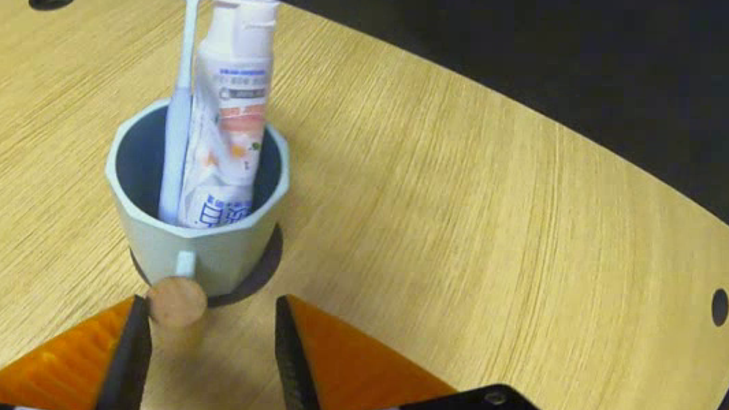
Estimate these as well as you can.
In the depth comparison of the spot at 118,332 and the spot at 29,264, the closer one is the spot at 118,332.
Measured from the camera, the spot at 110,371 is 95 mm away.
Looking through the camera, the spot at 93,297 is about 226 mm away.
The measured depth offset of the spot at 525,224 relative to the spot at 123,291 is 129 mm.
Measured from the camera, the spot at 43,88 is 282 mm away.
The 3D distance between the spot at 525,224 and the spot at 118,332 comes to 329 mm.
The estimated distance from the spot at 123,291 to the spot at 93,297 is 20 mm.
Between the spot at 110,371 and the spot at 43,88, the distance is 322 mm.
